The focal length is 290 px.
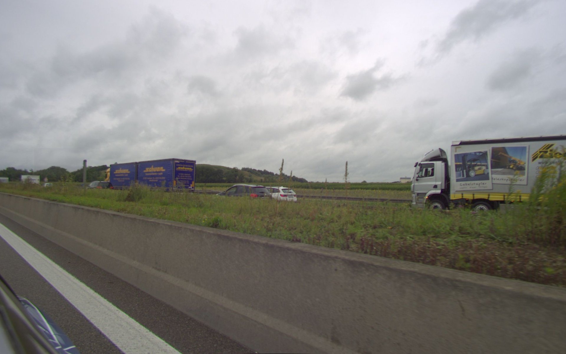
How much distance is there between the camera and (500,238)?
2.89 meters

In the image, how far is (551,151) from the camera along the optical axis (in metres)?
2.90

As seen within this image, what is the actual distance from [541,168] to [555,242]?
2.42 feet

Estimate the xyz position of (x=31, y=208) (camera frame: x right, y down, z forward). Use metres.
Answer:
(-7.99, 1.01, 9.50)

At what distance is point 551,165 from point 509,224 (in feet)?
2.41

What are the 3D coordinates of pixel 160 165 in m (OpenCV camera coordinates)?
(-12.34, -1.11, 30.66)

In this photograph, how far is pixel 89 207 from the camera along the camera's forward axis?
247 inches

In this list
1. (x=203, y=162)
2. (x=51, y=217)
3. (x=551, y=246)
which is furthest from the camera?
(x=203, y=162)

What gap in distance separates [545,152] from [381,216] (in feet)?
6.24

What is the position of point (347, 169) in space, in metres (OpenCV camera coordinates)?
(0.97, -0.08, 4.15)

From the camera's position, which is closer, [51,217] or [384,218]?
[384,218]

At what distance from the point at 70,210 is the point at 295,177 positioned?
5266mm

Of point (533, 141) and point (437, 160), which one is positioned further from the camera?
point (437, 160)

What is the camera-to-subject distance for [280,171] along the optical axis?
15.5ft

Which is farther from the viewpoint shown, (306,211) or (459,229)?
(306,211)

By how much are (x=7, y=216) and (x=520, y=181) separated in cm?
1625

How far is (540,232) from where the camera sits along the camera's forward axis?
10.3ft

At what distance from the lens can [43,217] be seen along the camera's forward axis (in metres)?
8.06

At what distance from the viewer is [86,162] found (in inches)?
2966

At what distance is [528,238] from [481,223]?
616 millimetres

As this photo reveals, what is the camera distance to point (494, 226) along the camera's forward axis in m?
3.26

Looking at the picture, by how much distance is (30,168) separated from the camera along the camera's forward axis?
68058 millimetres

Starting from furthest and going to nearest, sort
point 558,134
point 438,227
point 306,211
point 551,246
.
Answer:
point 558,134 > point 306,211 > point 438,227 > point 551,246
